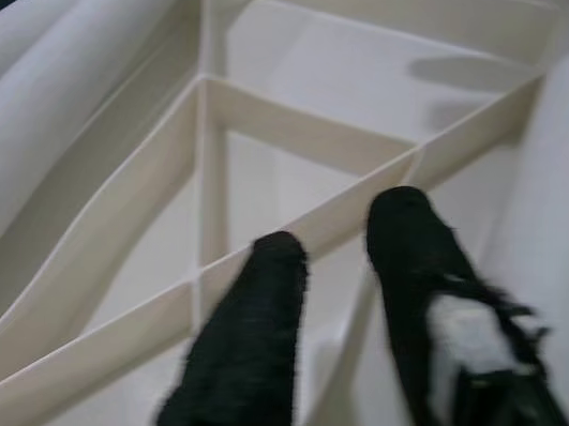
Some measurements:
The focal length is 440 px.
- depth from camera for the point at (x=357, y=138)
In inches, please. Roughly is fine. Say it as you would aloud.
- seven inches
- What's the camera's distance to the point at (x=457, y=165), in inches? Roughly is fine. Say it as you would aloud.
- seven inches
- How far from the camera would you say the point at (x=468, y=18) is, in inches? Roughly is fine. Say it as you would aloud.
- nine inches
- Checking: how far is the point at (x=457, y=165) from the point at (x=357, y=138), in inches? Roughly is fine. Say it as you would aloud.
- two inches
- Measure the straight-line distance from the point at (x=0, y=204) to the point at (x=224, y=217). In inches, please. Roughly is fine. Say it as you would aloud.
- three inches
- How far from the camera would you say the point at (x=331, y=85) is, in inches? Roughly is fine. Say it as you would aloud.
- nine inches
- What's the distance from my viewpoint to the point at (x=207, y=14), in inches? Roughly is fine. Say it as you would aloud.
- nine inches
